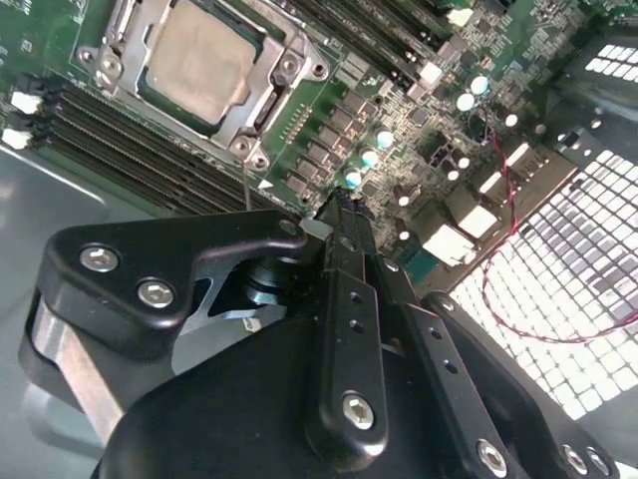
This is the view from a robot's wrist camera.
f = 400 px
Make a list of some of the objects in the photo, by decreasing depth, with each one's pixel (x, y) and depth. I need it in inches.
1. black memory slot: [190, 168]; 8.2 in
2. black memory slot: [100, 154]; 8.2 in
3. black memory slot: [113, 139]; 8.0 in
4. green motherboard: [175, 106]; 7.7 in
5. black memory slot: [376, 55]; 7.1 in
6. silver computer processor: [197, 62]; 7.0 in
7. black memory slot: [407, 20]; 6.8 in
8. perforated metal panel: [615, 61]; 6.3 in
9. perforated metal panel: [571, 269]; 6.1 in

